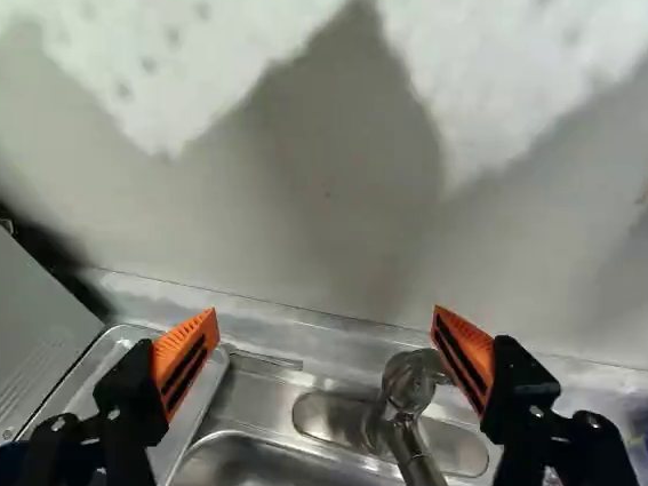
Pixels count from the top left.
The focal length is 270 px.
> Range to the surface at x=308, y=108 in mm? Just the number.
213
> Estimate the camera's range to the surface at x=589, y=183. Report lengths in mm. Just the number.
203
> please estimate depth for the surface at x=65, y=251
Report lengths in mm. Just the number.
456
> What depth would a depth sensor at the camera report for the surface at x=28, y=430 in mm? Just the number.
338
